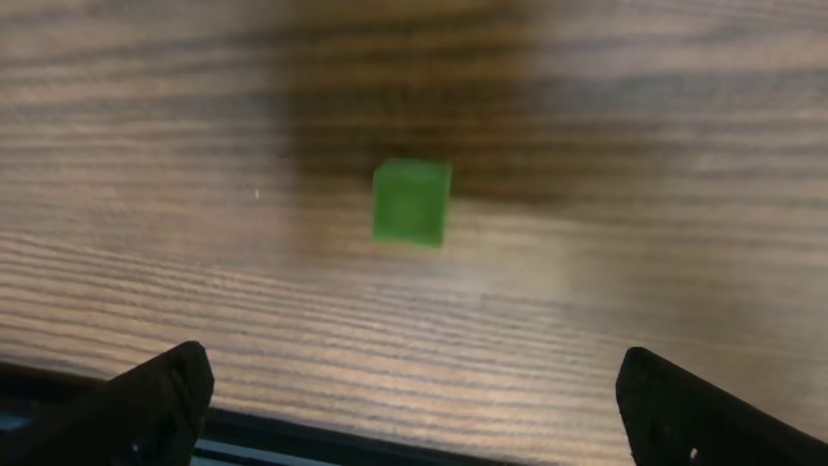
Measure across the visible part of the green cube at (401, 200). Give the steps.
Actual size ~ 2.5 cm
Edges: (374, 198), (446, 205)
Apparent size = sqrt((446 - 374)**2 + (205 - 198)**2) = 72 px
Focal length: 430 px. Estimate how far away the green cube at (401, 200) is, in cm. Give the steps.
Distance = focal length * actual size / apparent size = 430 * 2.5 / 72 = 14.9 cm
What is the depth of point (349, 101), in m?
0.16
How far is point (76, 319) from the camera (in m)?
0.21
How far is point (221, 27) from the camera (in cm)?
15.8
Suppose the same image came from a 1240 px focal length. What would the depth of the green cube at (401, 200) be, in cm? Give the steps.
Distance = focal length * actual size / apparent size = 1240 * 2.5 / 72 = 43.1 cm
